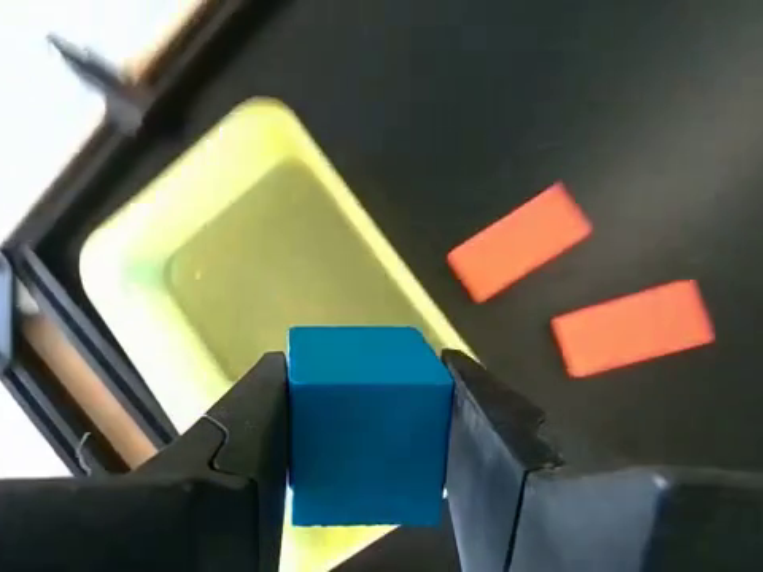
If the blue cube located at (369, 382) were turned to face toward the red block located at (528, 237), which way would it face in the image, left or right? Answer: Right.
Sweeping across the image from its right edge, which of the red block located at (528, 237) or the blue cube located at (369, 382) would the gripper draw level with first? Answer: The red block.
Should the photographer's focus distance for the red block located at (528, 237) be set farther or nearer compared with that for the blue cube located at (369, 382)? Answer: Farther.
